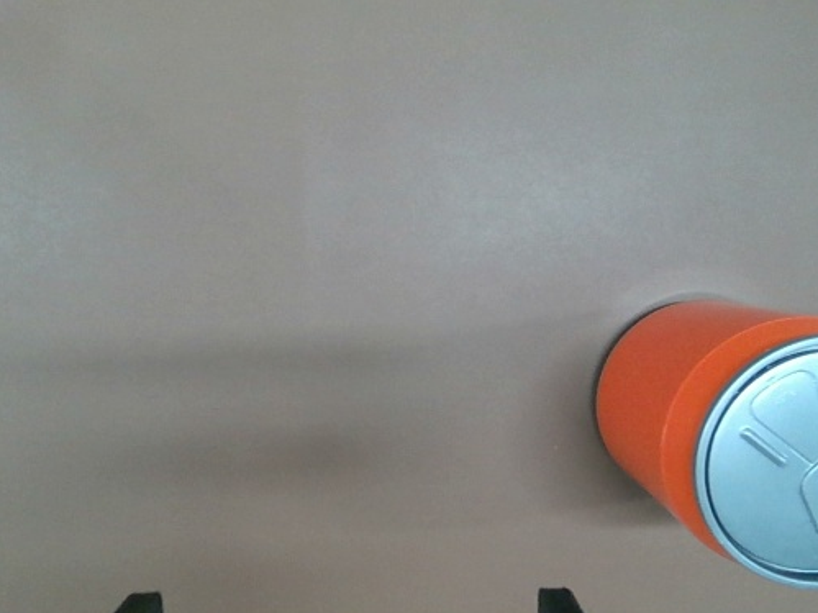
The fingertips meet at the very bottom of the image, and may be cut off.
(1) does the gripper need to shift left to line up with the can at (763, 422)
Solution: No
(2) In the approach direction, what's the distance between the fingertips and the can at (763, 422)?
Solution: 22.7 cm
